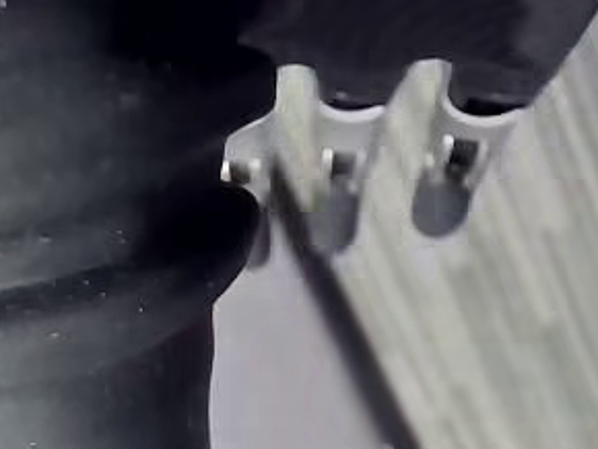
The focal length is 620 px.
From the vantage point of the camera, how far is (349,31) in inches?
3.86

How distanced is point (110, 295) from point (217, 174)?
0.020 metres

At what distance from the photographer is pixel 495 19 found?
0.099m

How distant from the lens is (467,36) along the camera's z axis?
102 mm

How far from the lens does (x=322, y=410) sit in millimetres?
718

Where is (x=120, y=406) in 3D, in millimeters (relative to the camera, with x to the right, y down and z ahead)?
(-21, 21, 70)

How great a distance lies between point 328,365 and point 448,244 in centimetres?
20.4

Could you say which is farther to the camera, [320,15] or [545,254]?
[545,254]

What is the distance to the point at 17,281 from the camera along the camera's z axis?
0.063 m

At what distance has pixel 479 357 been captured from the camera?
0.747 metres

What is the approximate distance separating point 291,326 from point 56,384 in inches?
25.93

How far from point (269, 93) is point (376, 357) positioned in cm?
78.0

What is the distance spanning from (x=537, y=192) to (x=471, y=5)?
1.905ft

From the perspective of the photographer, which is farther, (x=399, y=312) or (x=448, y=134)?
(x=399, y=312)

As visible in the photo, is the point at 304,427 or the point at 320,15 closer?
the point at 320,15

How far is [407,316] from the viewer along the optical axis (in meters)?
0.775

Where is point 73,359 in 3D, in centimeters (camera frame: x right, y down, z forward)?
(-2.4, 1.4, 6.4)

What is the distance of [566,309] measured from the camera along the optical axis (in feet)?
2.195

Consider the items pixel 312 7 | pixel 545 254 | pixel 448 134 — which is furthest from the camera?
pixel 545 254

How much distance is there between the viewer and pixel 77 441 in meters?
0.069

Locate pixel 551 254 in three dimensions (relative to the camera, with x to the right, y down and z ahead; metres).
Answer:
(0.261, 0.033, 0.651)

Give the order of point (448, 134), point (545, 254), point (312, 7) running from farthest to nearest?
point (545, 254), point (448, 134), point (312, 7)

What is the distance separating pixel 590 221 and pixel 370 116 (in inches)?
20.85
